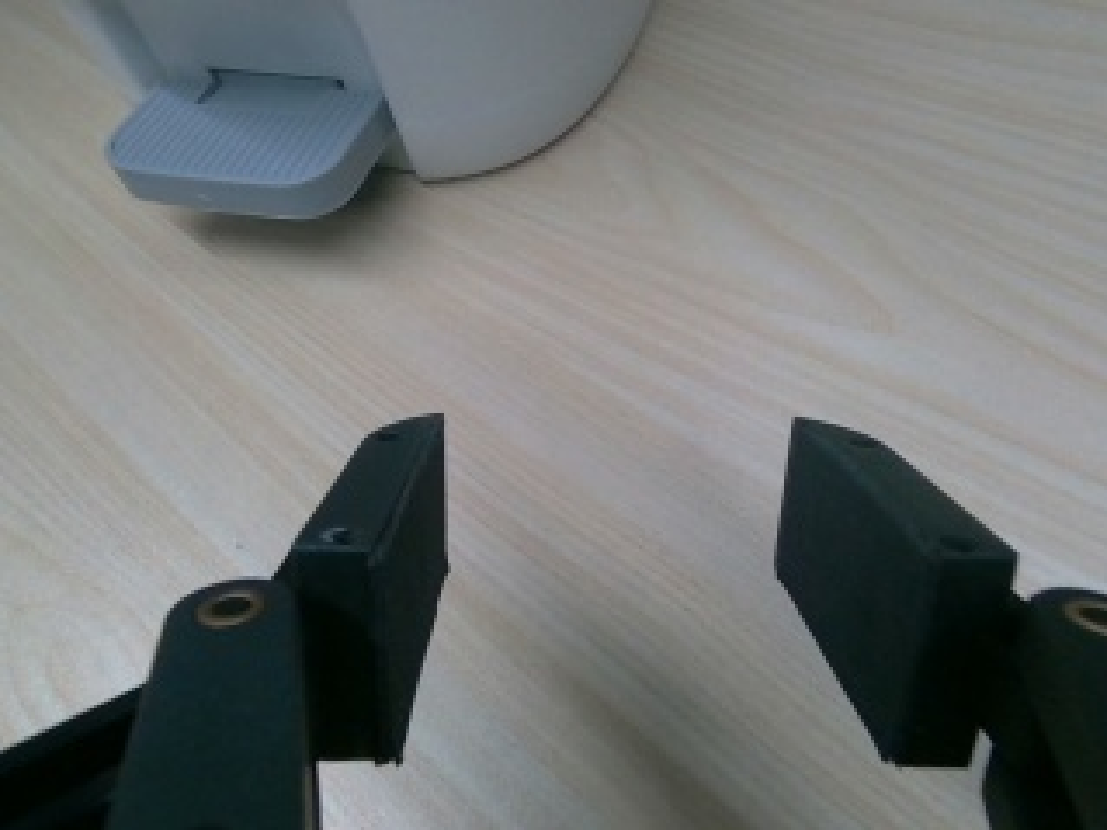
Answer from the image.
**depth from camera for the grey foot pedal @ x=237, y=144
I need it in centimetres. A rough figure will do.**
18 centimetres

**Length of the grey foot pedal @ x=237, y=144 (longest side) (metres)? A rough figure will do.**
0.07 metres

